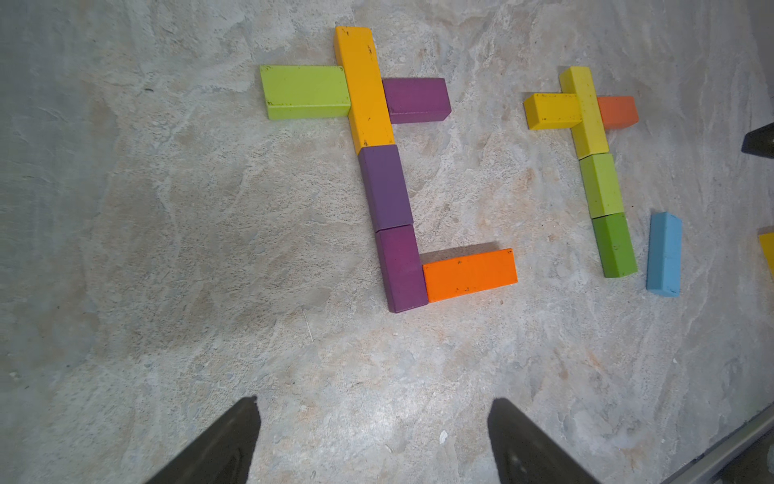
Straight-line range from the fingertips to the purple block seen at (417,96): 212 mm.
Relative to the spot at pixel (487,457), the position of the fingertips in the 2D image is higher.
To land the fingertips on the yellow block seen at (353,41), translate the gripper 18 mm to the left, 130 mm up and 189 mm forward.
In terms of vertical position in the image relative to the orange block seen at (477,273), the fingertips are further down.
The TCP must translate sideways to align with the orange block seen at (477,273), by 81 mm to the right.
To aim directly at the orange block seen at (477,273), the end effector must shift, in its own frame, down.
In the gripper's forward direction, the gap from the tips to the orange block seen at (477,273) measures 125 mm.
